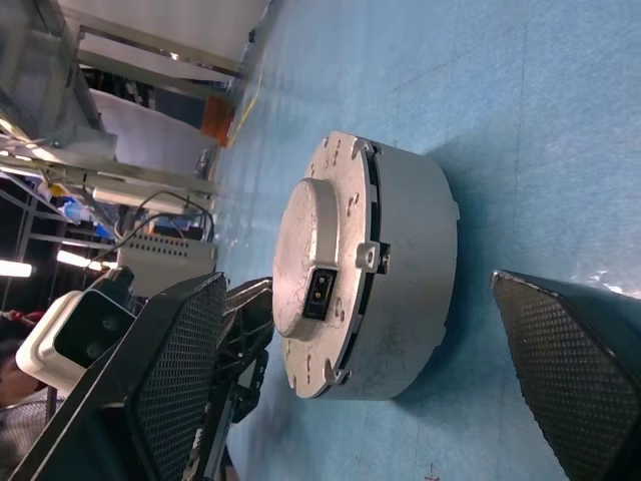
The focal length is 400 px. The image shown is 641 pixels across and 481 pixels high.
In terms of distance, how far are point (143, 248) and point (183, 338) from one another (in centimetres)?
66.3

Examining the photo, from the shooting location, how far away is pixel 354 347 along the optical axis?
10.7 centimetres

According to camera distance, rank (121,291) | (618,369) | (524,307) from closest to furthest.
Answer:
1. (618,369)
2. (524,307)
3. (121,291)

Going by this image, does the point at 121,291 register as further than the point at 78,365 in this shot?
Yes

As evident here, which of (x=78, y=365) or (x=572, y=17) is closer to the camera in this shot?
(x=572, y=17)

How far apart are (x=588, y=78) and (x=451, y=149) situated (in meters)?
0.049

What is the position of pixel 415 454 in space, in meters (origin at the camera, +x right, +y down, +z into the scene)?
(0.032, 0.070, 0.127)

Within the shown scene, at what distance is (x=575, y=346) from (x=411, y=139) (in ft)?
0.386

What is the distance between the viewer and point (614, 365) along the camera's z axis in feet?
0.204

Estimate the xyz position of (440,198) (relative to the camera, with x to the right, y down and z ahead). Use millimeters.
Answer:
(37, -12, 118)

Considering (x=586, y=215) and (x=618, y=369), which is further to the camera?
(x=586, y=215)

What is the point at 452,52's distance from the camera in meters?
0.152

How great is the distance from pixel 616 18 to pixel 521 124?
0.100 feet

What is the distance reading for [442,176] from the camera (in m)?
0.123

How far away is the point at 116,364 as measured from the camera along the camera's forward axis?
62mm

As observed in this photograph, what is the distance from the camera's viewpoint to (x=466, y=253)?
0.404ft

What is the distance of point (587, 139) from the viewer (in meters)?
0.094

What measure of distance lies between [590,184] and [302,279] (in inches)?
2.99

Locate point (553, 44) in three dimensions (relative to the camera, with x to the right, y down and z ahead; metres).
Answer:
(0.066, -0.054, 0.108)

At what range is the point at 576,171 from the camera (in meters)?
0.096

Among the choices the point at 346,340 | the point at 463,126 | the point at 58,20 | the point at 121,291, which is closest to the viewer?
the point at 346,340

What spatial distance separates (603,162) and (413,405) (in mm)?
92

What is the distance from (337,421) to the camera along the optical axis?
0.180 metres
